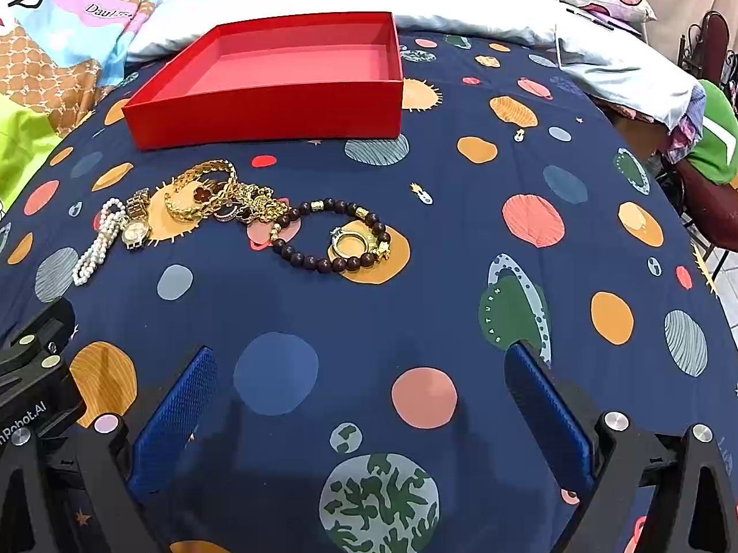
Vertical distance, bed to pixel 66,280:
0 millimetres
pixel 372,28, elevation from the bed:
26 millimetres
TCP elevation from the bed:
38 millimetres
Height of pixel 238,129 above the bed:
17 millimetres
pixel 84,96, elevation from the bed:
18 millimetres
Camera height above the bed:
162 millimetres
